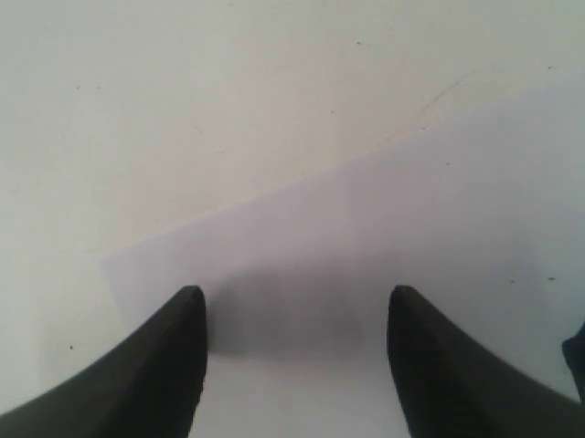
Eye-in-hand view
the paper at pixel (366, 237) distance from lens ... 13.6 cm
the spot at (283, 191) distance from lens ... 13.3 cm
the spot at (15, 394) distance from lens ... 12.1 cm
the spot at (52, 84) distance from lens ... 12.6 cm
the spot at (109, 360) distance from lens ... 8.1 cm
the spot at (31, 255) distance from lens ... 12.3 cm
